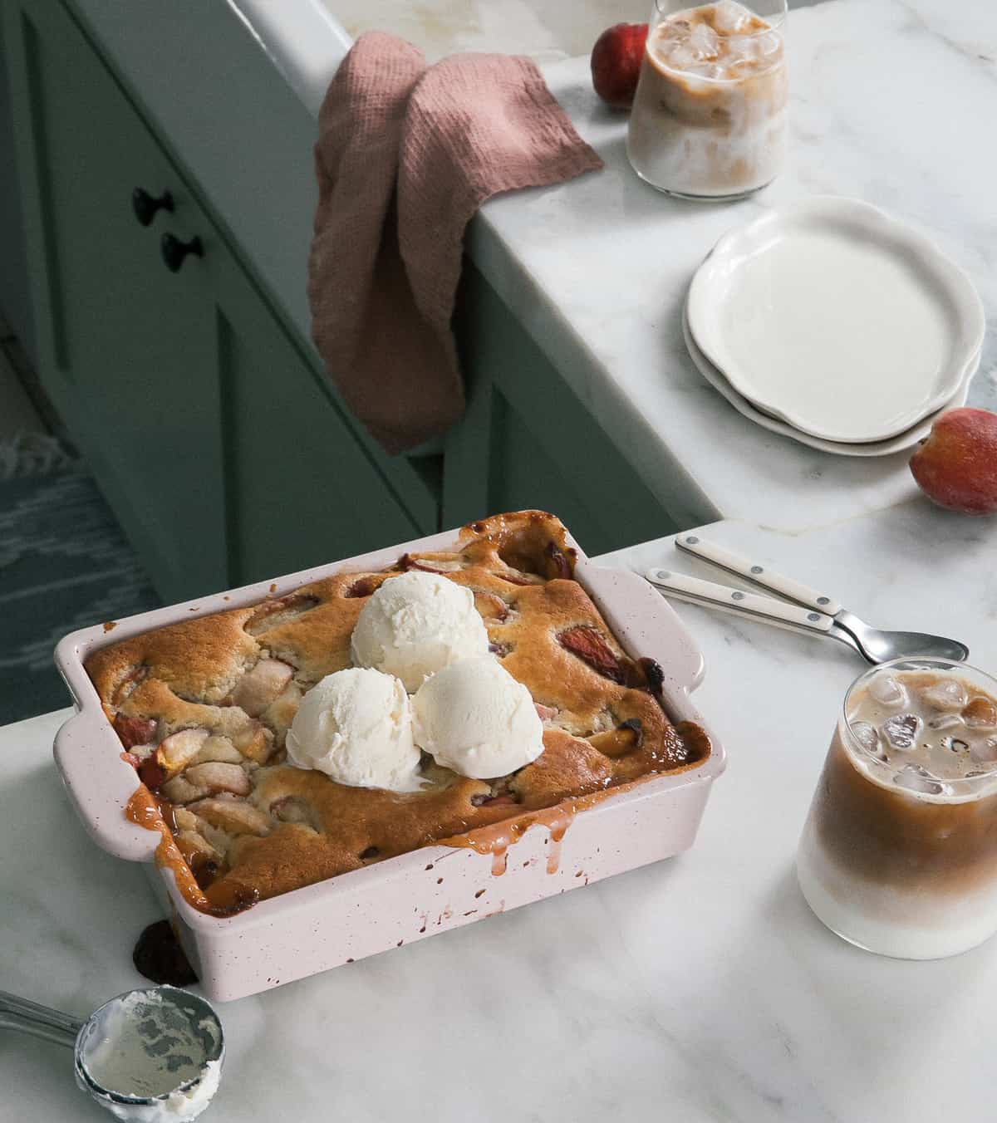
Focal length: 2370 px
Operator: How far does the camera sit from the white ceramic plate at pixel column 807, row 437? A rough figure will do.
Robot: 1.3 metres.
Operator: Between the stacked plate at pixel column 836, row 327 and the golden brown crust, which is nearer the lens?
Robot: The golden brown crust.
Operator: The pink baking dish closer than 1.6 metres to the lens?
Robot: Yes.
